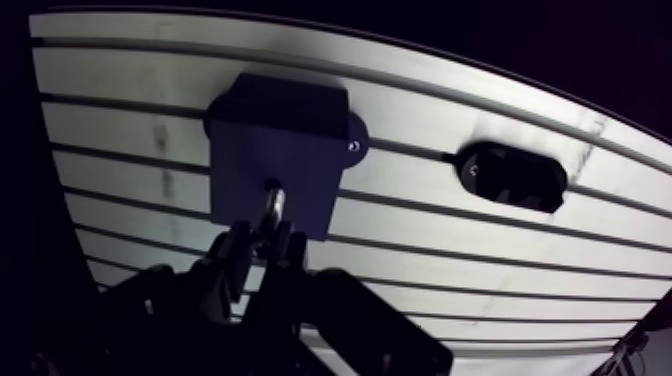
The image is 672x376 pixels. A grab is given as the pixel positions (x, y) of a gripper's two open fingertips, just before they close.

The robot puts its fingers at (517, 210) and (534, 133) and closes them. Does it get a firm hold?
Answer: Yes

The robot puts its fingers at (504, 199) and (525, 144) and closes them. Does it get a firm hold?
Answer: Yes

